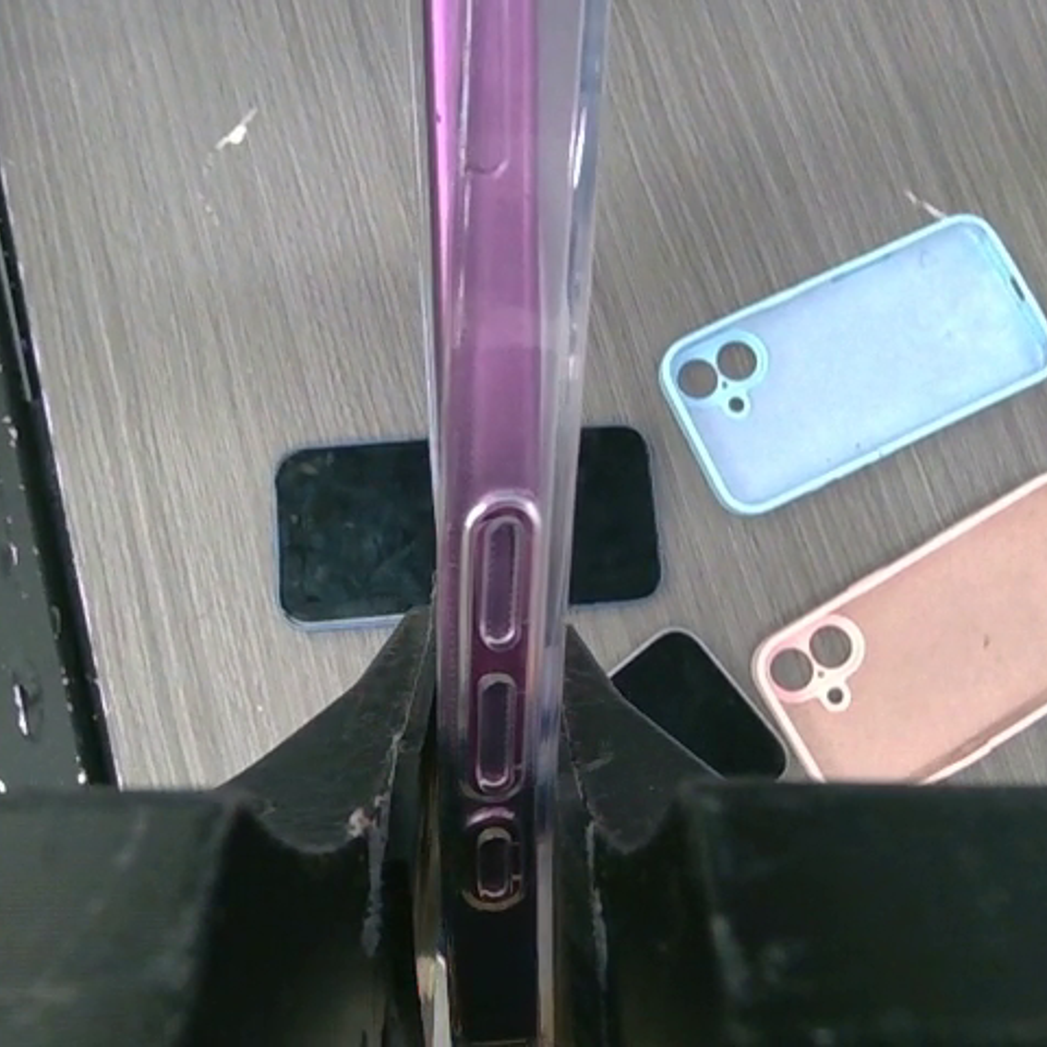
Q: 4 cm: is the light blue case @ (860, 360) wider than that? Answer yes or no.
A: Yes.
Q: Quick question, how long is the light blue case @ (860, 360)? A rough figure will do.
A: My estimate is 16 cm.
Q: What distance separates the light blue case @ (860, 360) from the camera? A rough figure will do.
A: Somewhere near 38 cm.
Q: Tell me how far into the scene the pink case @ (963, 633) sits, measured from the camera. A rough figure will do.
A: I'd say 36 cm.
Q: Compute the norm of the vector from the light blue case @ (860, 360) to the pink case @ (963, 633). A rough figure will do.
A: Best guess: 11 cm.
